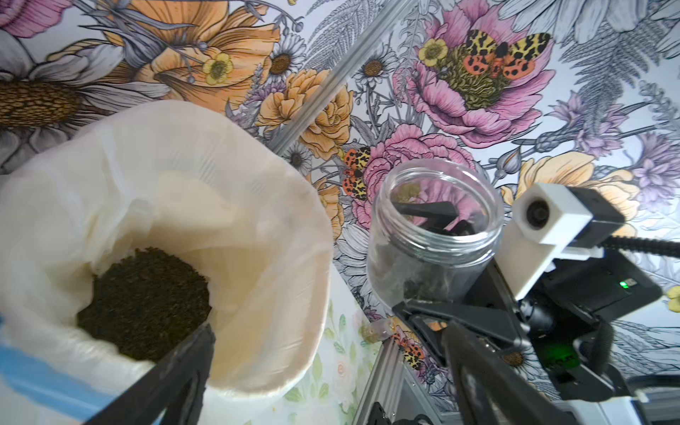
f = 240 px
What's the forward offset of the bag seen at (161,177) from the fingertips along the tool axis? 0.211 meters more.
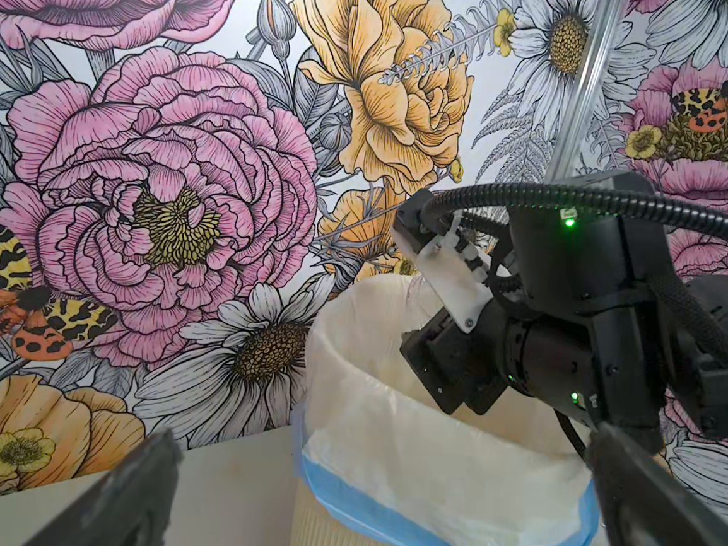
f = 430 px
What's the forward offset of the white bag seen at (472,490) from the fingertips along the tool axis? 0.107 meters more.
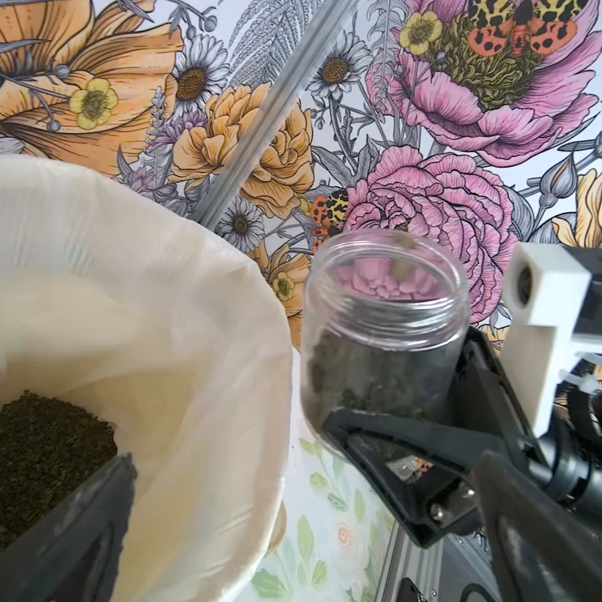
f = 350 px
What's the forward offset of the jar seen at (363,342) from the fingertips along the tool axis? 0.067 meters more.
